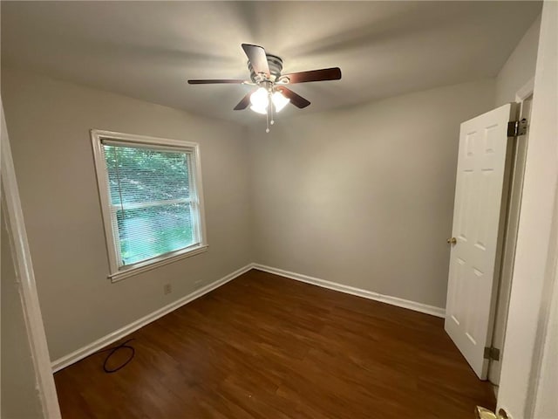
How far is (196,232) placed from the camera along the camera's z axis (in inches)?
119

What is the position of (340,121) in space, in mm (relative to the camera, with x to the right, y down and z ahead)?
(759, -1082, 2785)

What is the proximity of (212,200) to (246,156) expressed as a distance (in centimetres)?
94

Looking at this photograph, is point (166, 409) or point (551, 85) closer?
point (551, 85)

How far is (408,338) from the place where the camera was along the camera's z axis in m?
2.14

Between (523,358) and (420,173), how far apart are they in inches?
87.6

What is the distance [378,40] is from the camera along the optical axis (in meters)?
1.45

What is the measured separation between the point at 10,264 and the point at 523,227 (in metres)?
1.10

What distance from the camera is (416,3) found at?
3.79ft

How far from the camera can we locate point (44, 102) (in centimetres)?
176

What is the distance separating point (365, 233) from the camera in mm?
2805

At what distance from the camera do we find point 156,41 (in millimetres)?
1401

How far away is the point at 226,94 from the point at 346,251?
7.66 feet

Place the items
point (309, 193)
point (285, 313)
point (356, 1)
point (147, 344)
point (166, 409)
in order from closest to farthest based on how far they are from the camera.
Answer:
point (356, 1), point (166, 409), point (147, 344), point (285, 313), point (309, 193)

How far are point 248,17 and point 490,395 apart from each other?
287 centimetres

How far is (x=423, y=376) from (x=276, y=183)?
105 inches

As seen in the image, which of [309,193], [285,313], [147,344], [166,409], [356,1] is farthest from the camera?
[309,193]

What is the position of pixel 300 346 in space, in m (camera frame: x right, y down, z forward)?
(0.20, 1.27, 2.09)

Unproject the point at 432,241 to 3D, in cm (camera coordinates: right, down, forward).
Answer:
(164, 34, 242)

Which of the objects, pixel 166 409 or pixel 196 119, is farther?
pixel 196 119

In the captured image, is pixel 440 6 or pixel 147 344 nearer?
pixel 440 6

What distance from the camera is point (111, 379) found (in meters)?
1.79

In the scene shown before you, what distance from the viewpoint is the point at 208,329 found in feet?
7.72
